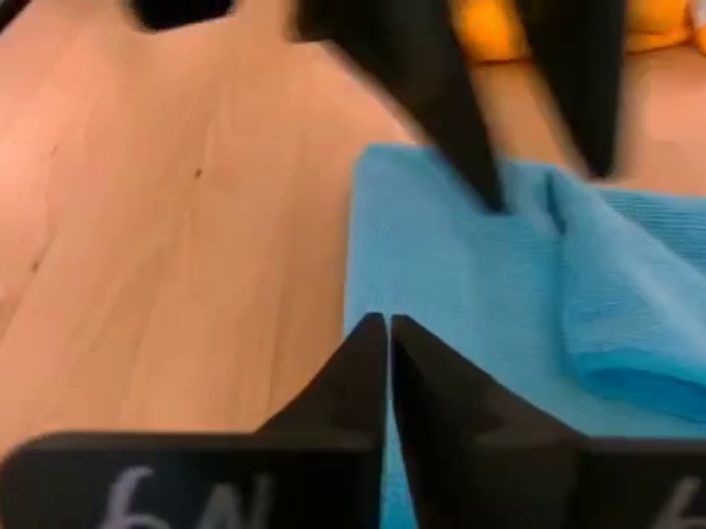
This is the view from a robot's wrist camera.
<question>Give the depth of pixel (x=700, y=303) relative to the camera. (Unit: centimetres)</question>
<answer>About 17.4 centimetres</answer>
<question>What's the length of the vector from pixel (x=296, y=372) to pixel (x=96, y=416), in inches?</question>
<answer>About 2.5 inches</answer>
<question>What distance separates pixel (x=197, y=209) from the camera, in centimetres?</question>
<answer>About 20.0 centimetres</answer>
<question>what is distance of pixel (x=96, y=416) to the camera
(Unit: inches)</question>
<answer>About 5.7 inches</answer>
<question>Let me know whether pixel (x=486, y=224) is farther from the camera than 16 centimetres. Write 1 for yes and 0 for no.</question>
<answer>1</answer>
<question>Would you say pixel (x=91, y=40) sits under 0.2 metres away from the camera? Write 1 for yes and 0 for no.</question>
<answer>0</answer>
